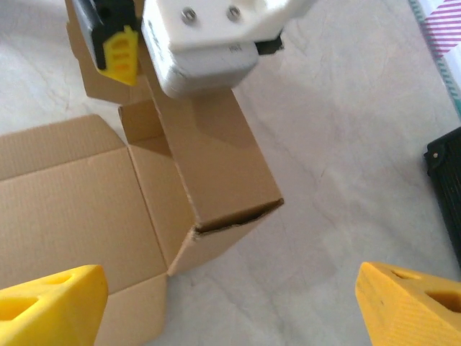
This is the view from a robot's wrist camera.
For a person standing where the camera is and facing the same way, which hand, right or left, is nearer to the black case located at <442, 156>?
Right
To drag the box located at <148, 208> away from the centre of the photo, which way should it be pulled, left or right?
Left
